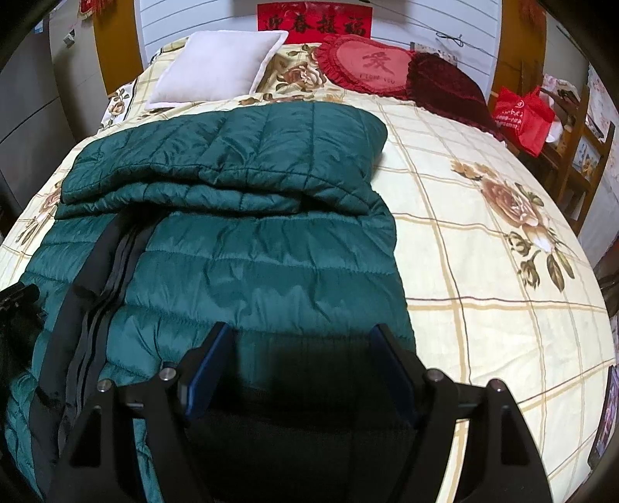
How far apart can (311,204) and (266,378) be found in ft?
0.44

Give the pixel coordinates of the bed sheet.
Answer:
[503,290]

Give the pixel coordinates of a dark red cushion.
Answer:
[449,85]

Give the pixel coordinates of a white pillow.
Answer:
(221,66)

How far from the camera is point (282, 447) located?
8.9 centimetres

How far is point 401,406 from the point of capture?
0.07m

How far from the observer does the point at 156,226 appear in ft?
0.59

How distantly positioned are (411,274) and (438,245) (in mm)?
51

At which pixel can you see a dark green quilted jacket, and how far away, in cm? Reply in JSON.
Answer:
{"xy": [252, 263], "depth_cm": 15.3}

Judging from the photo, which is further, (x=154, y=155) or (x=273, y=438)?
(x=154, y=155)

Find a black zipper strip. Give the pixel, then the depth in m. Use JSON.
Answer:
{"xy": [101, 279], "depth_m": 0.144}

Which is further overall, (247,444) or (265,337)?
(265,337)

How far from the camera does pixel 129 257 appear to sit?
0.16 m

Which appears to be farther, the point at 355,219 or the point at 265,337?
the point at 355,219

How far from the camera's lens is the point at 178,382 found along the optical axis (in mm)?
67

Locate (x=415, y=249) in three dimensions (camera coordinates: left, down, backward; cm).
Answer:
(-10.2, -1.3, -19.1)

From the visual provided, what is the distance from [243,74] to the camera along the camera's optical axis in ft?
1.80

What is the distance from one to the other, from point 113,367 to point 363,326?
15.9 centimetres

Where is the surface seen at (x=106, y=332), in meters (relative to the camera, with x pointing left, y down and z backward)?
(0.133, 0.047, -0.118)

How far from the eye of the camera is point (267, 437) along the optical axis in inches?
3.63

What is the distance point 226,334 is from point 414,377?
84 millimetres

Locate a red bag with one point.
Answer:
(522,116)

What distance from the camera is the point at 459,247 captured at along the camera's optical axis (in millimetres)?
192
